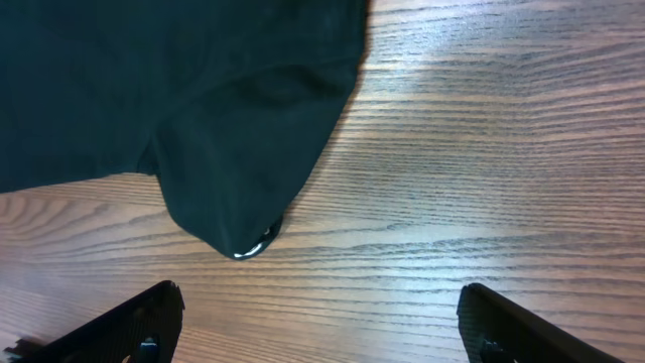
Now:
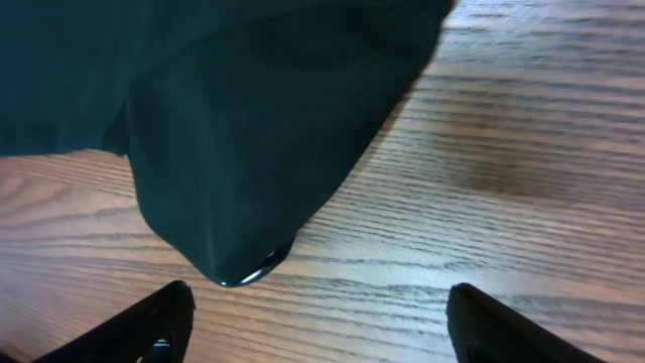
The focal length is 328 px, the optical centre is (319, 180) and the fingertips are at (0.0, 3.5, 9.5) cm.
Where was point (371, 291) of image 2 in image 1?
[341, 253]
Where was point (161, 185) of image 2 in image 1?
[185, 191]
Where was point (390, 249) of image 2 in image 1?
[350, 220]
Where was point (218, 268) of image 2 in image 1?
[230, 246]
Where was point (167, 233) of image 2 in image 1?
[191, 226]
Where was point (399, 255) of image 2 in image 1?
[358, 224]
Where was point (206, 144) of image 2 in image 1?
[213, 160]
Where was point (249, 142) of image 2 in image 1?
[243, 155]
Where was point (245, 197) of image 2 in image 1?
[245, 194]
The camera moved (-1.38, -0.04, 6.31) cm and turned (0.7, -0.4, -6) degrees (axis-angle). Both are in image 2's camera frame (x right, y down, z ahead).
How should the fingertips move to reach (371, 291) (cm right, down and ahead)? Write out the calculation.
Match in image 1: (341, 253)
Lens distortion: small
Without the rotation = (341, 253) rotated by (-0.7, 0.4, 6) degrees = (335, 259)
Disparity in x = 335 − 371 = -36 px
Pixels from centre = 335 − 319 = 16 px
Depth = (focal length × move right − pixels from centre × move ahead) ÷ disparity = (328 × (-1.38) − 16 × 6.31) ÷ (-36) = (-452.64 − 100.96) ÷ (-36) = -553.6 ÷ (-36) = 15.4 cm
Right of the camera = (x − centre x) × depth ÷ focal length = (371 − 319) × 15.4 ÷ 328 = 2.4 cm
Down from the camera = (y − centre y) × depth ÷ focal length = (291 − 180) × 15.4 ÷ 328 = 5.2 cm
Offset = (right, down, depth) − fingertips = (2.4, 5.2, 15.4) − (0.0, 3.5, 9.5) = (2.4, 1.7, 5.9) cm
Between the fingers? no
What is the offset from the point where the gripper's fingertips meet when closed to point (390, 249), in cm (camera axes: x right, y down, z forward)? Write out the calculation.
Match in image 1: (350, 220)
Lens distortion: small
Without the rotation = (350, 220) rotated by (-0.7, 0.4, 6) degrees = (348, 227)
Disparity in x = 348 − 390 = -42 px
Pixels from centre = 348 − 319 = 29 px
Depth = (focal length × move right − pixels from centre × move ahead) ÷ disparity = (328 × (-1.38) − 29 × 6.31) ÷ (-42) = (-452.64 − 182.99) ÷ (-42) = -635.63 ÷ (-42) = 15.1 cm
Right of the camera = (x − centre x) × depth ÷ focal length = (390 − 319) × 15.1 ÷ 328 = 3.3 cm
Down from the camera = (y − centre y) × depth ÷ focal length = (249 − 180) × 15.1 ÷ 328 = 3.2 cm
Offset = (right, down, depth) − fingertips = (3.3, 3.2, 15.1) − (0.0, 3.5, 9.5) = (3.3, -0.3, 5.6) cm
Between the fingers? no
